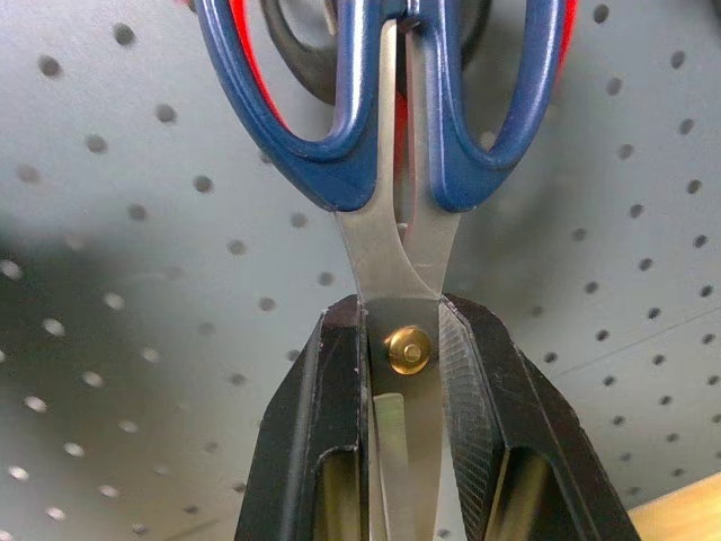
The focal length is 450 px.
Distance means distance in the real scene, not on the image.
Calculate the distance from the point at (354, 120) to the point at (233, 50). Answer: approx. 2.2 centimetres
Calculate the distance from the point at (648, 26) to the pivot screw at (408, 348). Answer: approx. 16.7 centimetres
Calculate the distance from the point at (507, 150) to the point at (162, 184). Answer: approx. 13.0 centimetres
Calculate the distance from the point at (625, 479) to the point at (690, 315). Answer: approx. 10.7 centimetres
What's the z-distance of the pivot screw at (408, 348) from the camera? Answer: approx. 9.3 centimetres
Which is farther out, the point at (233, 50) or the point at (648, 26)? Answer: the point at (648, 26)
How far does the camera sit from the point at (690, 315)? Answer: approx. 22.4 centimetres
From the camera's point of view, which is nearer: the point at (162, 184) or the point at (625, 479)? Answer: the point at (162, 184)
